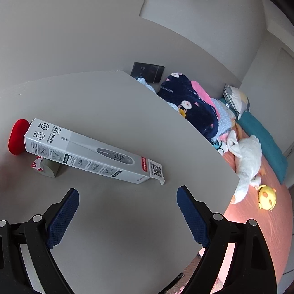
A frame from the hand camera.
Would the thermometer box seen at x=91, y=154 go between two walls 6.5 cm apart? Return a boolean.
Answer:
True
Estimate the distance from the camera to the thermometer box seen at x=91, y=154. Answer in cm.
Answer:
13.2 cm
